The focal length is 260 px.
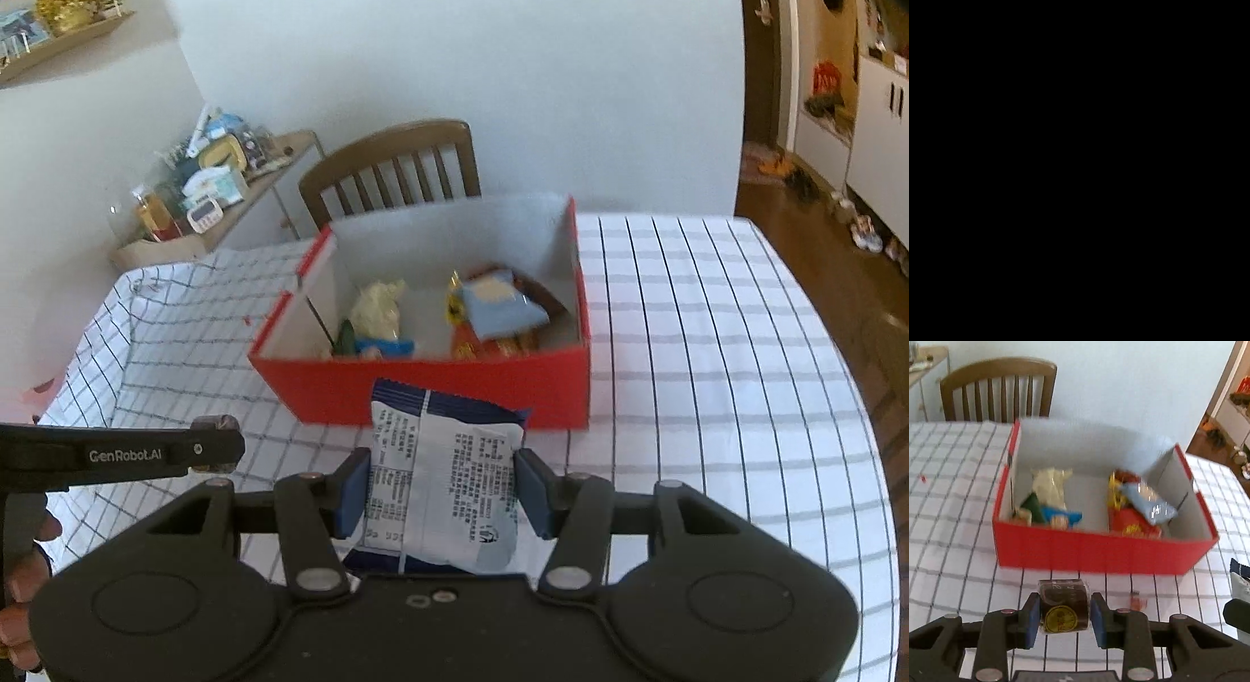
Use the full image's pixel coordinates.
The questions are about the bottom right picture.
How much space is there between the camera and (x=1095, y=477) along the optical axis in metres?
0.486

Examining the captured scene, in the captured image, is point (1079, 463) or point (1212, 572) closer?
point (1212, 572)

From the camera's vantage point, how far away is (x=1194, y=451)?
2.267m

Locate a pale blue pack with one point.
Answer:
(1151,504)

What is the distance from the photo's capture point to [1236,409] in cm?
234.2

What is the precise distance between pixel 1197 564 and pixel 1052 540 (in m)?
0.267

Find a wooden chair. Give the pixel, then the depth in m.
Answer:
(1002, 369), 0.834 m

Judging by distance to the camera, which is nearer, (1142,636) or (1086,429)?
(1142,636)

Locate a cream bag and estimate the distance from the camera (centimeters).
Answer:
(1049, 486), 39.2 centimeters

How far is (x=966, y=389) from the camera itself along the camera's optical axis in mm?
810

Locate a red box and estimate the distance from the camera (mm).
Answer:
(1103, 550), 300 mm

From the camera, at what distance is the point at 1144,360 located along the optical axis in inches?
39.87

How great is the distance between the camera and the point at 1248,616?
134 millimetres

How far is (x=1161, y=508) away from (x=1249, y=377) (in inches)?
120.64

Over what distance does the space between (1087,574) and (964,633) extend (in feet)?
0.925

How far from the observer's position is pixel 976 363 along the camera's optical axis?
0.759 m

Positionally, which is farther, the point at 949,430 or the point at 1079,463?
the point at 949,430

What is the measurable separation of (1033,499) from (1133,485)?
145 mm

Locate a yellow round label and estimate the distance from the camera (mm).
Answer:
(1065, 610), 137 mm

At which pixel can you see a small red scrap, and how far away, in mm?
[1136,602], 335 mm

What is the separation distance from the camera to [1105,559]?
31.8 cm

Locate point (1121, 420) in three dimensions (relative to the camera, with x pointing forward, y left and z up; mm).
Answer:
(1271, -217, 474)

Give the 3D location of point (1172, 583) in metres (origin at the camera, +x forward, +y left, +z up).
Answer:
(0.369, -0.143, -0.107)
